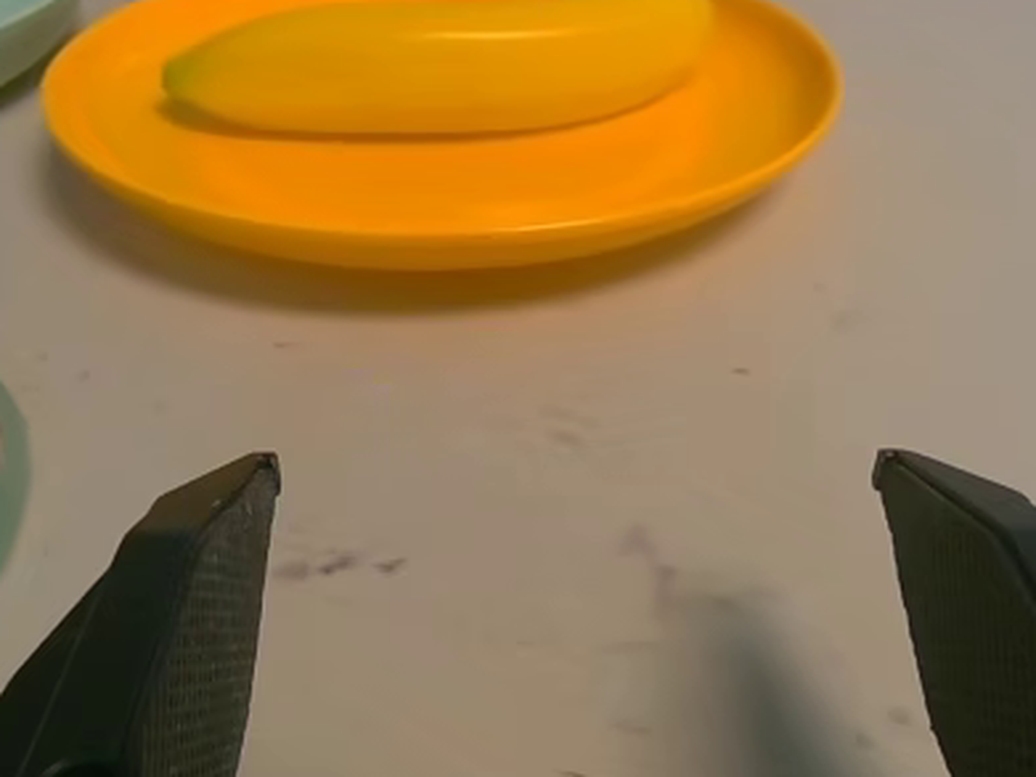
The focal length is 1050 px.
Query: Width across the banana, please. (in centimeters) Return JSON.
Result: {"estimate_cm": 3.1}
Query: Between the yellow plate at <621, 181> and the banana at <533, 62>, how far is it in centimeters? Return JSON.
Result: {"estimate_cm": 3.7}
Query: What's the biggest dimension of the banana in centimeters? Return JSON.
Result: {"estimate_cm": 13.8}
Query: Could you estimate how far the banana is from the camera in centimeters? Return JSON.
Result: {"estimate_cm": 25.3}
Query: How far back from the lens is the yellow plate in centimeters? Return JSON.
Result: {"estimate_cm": 24.7}
